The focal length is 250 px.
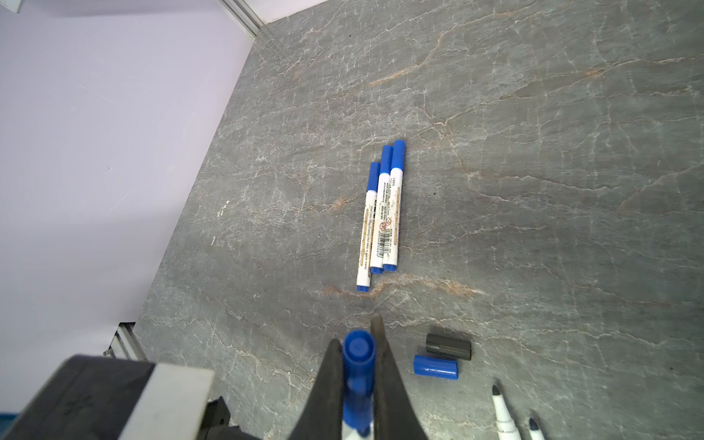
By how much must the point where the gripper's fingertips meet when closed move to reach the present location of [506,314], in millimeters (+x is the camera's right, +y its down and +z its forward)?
(119, 25, 100)

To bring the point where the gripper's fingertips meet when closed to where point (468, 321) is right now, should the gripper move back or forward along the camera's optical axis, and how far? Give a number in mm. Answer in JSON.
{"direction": "forward", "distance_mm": 113}

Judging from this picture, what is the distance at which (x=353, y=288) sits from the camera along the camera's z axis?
26.9cm

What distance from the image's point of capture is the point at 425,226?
248mm

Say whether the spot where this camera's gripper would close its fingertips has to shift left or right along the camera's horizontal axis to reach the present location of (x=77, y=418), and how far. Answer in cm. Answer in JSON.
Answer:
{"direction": "left", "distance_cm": 7.8}

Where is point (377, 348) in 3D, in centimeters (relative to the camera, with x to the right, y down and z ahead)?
(0.7, 4.3, 8.3)

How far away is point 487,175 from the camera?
0.231 metres

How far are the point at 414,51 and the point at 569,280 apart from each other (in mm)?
293

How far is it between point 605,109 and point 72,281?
801 mm

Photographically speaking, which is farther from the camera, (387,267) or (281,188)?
(281,188)

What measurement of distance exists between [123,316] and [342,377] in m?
0.689

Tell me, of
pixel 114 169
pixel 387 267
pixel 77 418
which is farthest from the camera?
pixel 114 169

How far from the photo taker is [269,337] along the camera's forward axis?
0.311m

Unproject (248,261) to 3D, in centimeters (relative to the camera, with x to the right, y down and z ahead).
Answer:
(-16.3, 7.1, 37.4)

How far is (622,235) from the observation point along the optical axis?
0.173m

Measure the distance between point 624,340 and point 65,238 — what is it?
75.2cm

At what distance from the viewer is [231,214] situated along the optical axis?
43.4cm

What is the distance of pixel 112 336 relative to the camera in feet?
1.722

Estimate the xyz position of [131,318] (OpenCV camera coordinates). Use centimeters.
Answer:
(-49.0, 21.8, 53.7)

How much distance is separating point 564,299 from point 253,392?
335 millimetres

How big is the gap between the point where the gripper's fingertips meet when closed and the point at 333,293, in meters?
0.192

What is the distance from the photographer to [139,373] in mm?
83

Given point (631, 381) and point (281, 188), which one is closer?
point (631, 381)

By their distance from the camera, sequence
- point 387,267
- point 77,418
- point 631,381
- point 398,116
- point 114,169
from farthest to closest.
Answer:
1. point 114,169
2. point 398,116
3. point 387,267
4. point 631,381
5. point 77,418

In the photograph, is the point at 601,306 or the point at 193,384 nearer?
the point at 193,384

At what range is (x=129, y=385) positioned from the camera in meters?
0.080

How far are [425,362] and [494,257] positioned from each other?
0.329ft
